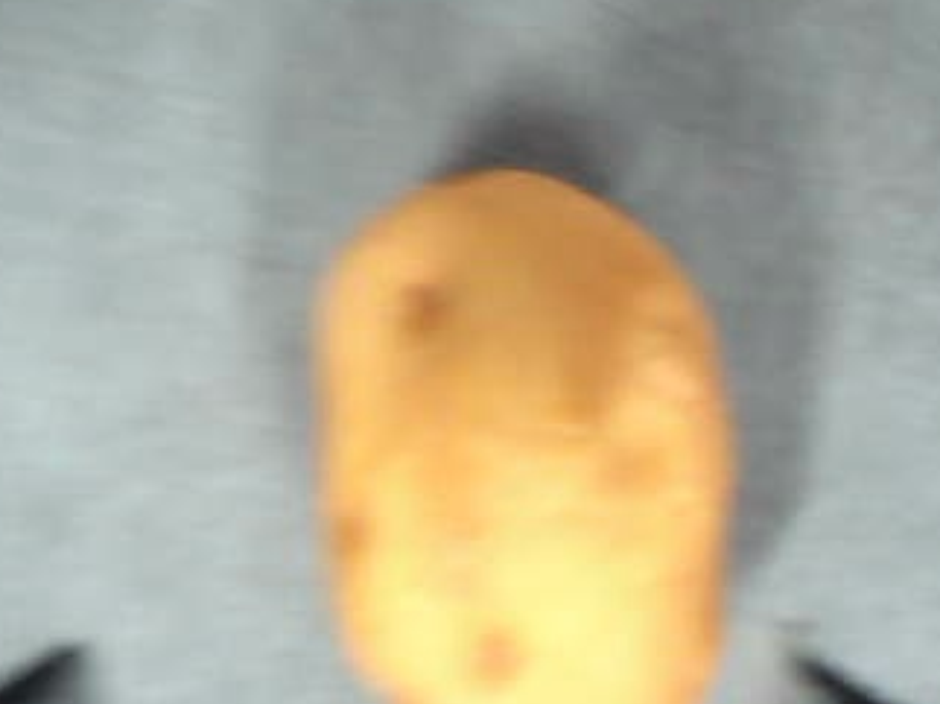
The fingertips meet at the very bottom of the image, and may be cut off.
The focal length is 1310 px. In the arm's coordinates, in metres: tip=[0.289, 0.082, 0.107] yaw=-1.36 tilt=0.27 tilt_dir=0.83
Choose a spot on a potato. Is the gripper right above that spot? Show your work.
Potato: at (524, 486)
Going straight down, the gripper lands at: (489, 574)
Offset right in the image ≈ 0.004 m
Offset up in the image ≈ 0.013 m
Image right, in the arm's axes = (cos(yaw), sin(yaw)) = (cos(-1.36), sin(-1.36)) = (0.209, -0.978)
Image up, in the arm's axes = (-sin(yaw), cos(yaw)) = (0.978, 0.209)
Move = offset right × image right + offset up × image up = 0.004 × (0.209, -0.978) + 0.013 × (0.978, 0.209) = (0.014, -0.001) m
New position = tip + move = (0.289, 0.082) + (0.014, -0.001) = (0.303, 0.081) m
Distance to move = √(0.014² + (-0.001)²) = 0.014 m
Lined up (within 0.02 m)? 0.014 < 0.02, so yes
